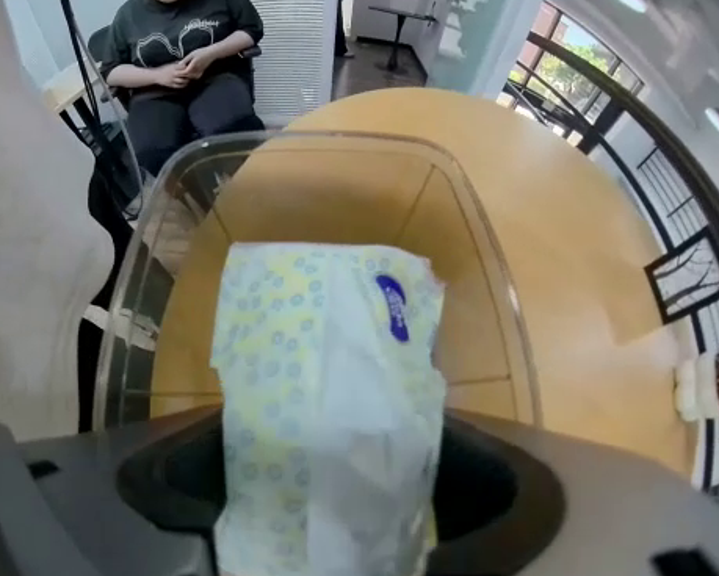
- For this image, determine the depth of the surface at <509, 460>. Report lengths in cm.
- 4.5 cm.
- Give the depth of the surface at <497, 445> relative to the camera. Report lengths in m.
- 0.052 m.
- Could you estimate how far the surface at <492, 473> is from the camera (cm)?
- 4.8 cm.
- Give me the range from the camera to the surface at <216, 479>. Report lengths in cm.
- 5.4 cm.
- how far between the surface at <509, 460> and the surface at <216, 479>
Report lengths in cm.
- 8.5 cm.
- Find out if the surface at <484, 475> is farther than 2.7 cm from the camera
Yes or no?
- Yes.
